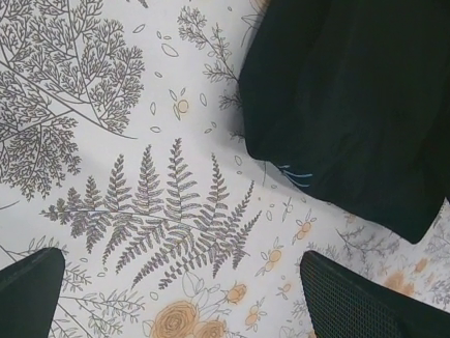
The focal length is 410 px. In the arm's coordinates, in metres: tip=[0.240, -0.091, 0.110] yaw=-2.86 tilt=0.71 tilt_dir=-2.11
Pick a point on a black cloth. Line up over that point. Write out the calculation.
Black cloth: at (370, 83)
Spot straight below the gripper: (87, 181)
Offset right in the picture: about 0.177 m
Offset up in the picture: about 0.047 m
Picture right, in the arm's axes = (cos(yaw), sin(yaw)) = (cos(-2.86), sin(-2.86)) = (-0.961, -0.278)
Picture up, in the arm's axes = (-sin(yaw), cos(yaw)) = (0.278, -0.961)
Move = offset right * picture right + offset up * picture up = 0.177 * (-0.961, -0.278) + 0.047 * (0.278, -0.961) = (-0.157, -0.094) m
Goal = tip + move = (0.240, -0.091) + (-0.157, -0.094) = (0.083, -0.185) m
Length of the move = sqrt((-0.157)^2 + (-0.094)^2) = 0.183 m
Lined up to begin with (within 0.02 m)? 0.183 >= 0.02, so no
